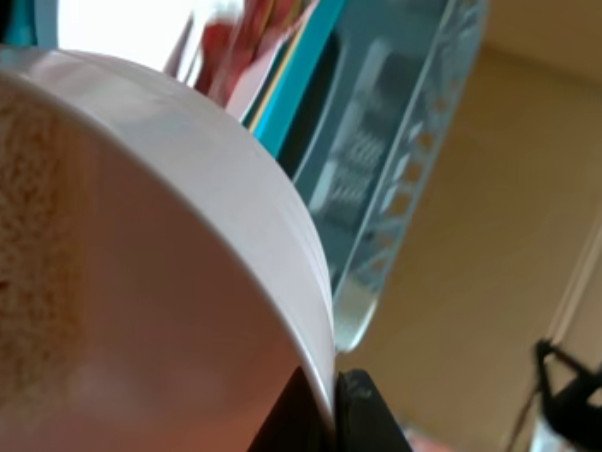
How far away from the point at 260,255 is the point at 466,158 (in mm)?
1097

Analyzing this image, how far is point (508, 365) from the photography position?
1.080 m

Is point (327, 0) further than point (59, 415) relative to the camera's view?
Yes

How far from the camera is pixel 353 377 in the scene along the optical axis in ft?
0.288

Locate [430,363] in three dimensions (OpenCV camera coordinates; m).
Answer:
(0.258, 0.273, 1.107)

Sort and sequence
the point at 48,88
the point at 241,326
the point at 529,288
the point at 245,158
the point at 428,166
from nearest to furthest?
1. the point at 48,88
2. the point at 245,158
3. the point at 241,326
4. the point at 428,166
5. the point at 529,288

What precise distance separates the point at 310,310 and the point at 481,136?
43.45 inches

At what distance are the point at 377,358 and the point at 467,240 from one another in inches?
11.80

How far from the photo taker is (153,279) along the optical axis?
14.3 cm

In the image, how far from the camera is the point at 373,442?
2.64 inches

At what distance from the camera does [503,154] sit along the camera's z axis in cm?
109.7

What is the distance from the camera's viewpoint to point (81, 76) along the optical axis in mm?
87

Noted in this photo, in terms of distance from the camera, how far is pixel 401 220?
92.0 centimetres

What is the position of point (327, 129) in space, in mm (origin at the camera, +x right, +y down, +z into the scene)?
(23, -81, 463)

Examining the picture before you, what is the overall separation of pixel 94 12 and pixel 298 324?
185mm

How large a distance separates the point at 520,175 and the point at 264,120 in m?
0.808

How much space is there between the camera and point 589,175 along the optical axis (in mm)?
1062

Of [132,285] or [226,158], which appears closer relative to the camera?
[226,158]

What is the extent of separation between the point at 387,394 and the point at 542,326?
0.336 metres

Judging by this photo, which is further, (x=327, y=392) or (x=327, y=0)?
(x=327, y=0)

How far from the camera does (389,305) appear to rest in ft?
3.707

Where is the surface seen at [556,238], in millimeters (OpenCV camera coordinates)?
(505, 26, 1070)

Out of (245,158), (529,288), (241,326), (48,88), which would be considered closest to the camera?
(48,88)
